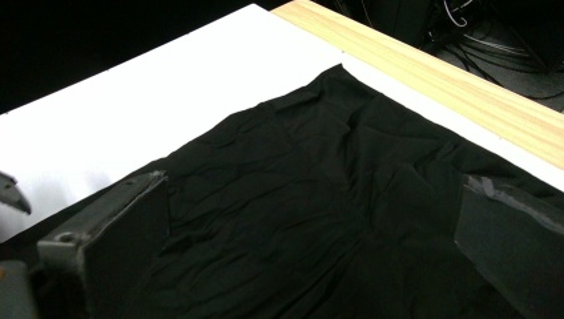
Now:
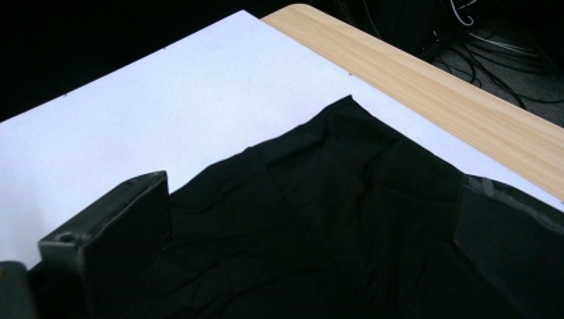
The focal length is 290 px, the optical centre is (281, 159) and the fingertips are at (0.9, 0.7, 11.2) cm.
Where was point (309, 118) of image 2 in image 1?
[308, 82]
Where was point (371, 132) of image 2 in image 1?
[357, 91]
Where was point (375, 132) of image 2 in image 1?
[360, 90]
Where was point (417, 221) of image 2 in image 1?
[388, 149]
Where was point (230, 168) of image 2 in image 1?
[247, 115]
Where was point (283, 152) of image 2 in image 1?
[289, 103]
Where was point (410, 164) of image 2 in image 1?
[385, 112]
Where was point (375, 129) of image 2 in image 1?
[360, 88]
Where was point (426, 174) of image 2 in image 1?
[397, 119]
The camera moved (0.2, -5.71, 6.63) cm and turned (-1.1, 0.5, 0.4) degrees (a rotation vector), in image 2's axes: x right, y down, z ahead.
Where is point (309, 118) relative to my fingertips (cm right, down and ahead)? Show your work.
Same point in image 1: (308, 82)
Lens distortion: small
With the camera's turn undone = (308, 82) rotated by (1.1, -0.5, -0.4) degrees = (305, 76)
Disparity in y = 76 − 118 = -42 px
Pixels from centre = 76 − 159 = -83 px
Depth = (focal length × move down − pixels from centre × move ahead) / disparity = (290 × (-5.71) − (-83) × 6.63) / (-42) = (-1655.9 − (-550.29)) / (-42) = -1105.61 / (-42) = 26.3 cm
Right of the camera = (x − centre x) × depth / focal length = (309 − 281) × 26.3 / 290 = 2.5 cm
Down from the camera = (y − centre y) × depth / focal length = (118 − 159) × 26.3 / 290 = -3.7 cm
Offset = (right, down, depth) − fingertips = (2.5, -3.7, 26.3) − (0.9, 0.7, 11.2) = (1.6, -4.4, 15.1) cm
Between the fingers? no
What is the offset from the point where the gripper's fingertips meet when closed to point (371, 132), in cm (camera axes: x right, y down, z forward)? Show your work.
Same point in image 1: (357, 91)
Lens distortion: small
With the camera's turn undone = (357, 91) rotated by (1.1, -0.5, -0.4) degrees = (354, 85)
Disparity in y = 85 − 132 = -47 px
Pixels from centre = 85 − 159 = -74 px
Depth = (focal length × move down − pixels from centre × move ahead) / disparity = (290 × (-5.71) − (-74) × 6.63) / (-47) = (-1655.9 − (-490.62)) / (-47) = -1165.28 / (-47) = 24.8 cm
Right of the camera = (x − centre x) × depth / focal length = (371 − 281) × 24.8 / 290 = 7.7 cm
Down from the camera = (y − centre y) × depth / focal length = (132 − 159) × 24.8 / 290 = -2.3 cm
Offset = (right, down, depth) − fingertips = (7.7, -2.3, 24.8) − (0.9, 0.7, 11.2) = (6.8, -3.0, 13.6) cm
Between the fingers? no
